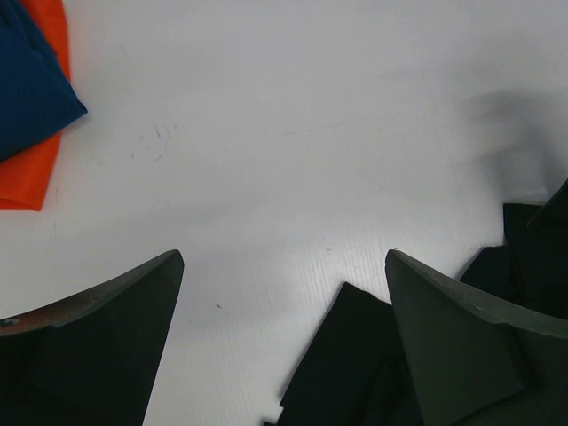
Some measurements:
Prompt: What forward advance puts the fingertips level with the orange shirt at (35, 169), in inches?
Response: 7.3in

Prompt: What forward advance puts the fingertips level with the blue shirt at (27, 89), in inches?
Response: 8.8in

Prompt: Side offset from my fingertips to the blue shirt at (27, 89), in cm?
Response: left by 24.7cm

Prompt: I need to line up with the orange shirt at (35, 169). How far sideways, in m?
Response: left by 0.260m

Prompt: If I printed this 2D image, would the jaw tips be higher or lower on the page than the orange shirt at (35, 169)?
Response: lower

